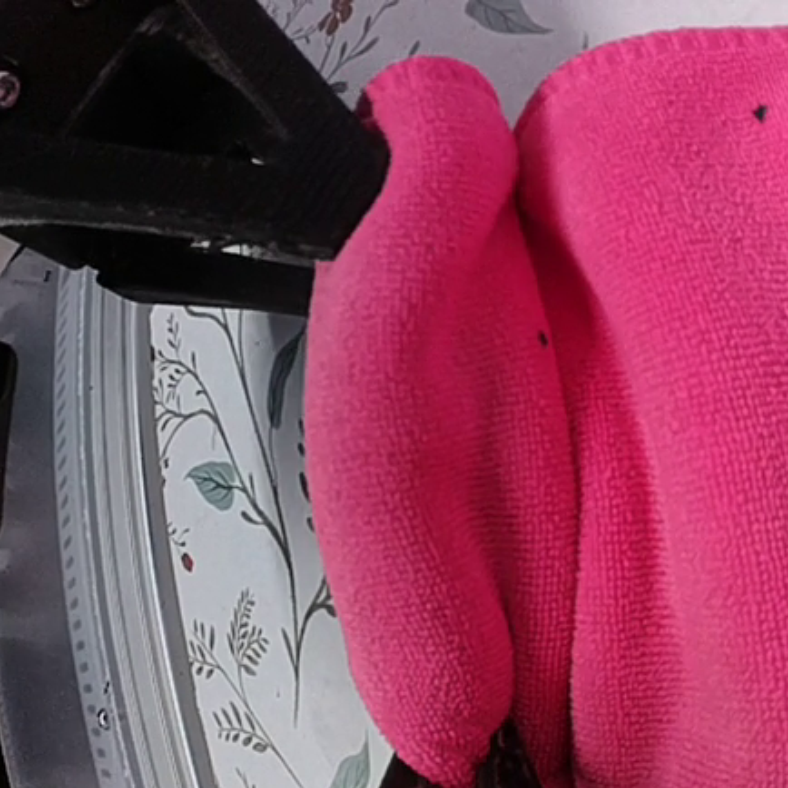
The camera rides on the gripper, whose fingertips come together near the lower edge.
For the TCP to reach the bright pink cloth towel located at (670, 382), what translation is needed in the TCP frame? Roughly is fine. 30 mm to the right; 57 mm up; 18 mm forward
